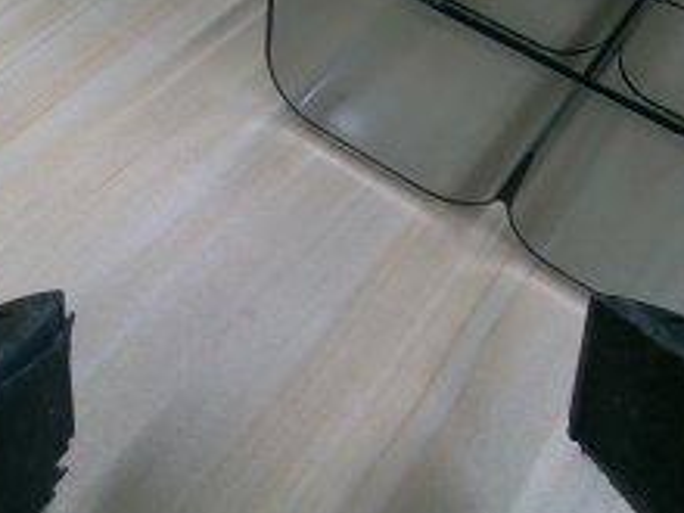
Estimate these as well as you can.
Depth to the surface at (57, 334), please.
3.3 inches
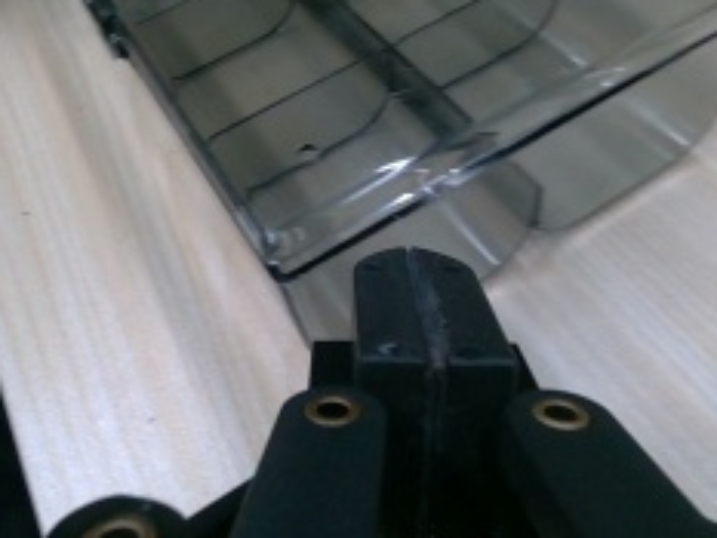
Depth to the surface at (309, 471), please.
2.4 inches
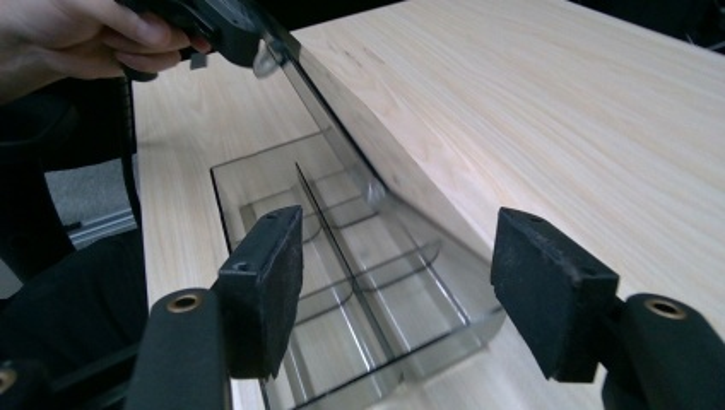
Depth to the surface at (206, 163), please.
13.6 inches
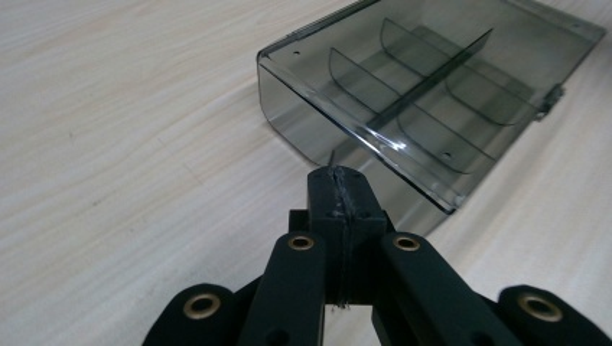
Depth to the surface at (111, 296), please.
5.5 inches
